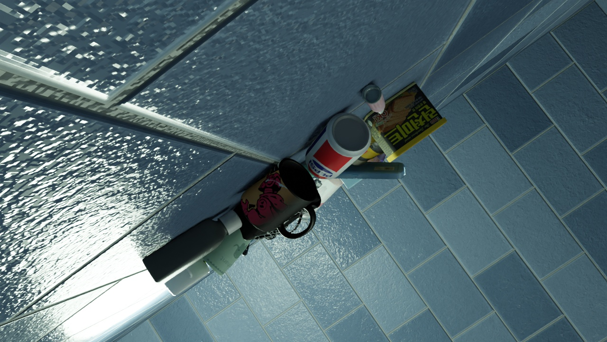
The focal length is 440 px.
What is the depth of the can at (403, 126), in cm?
86.9
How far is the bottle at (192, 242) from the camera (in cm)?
75.4
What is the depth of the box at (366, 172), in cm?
102.2
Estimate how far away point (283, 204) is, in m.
0.670
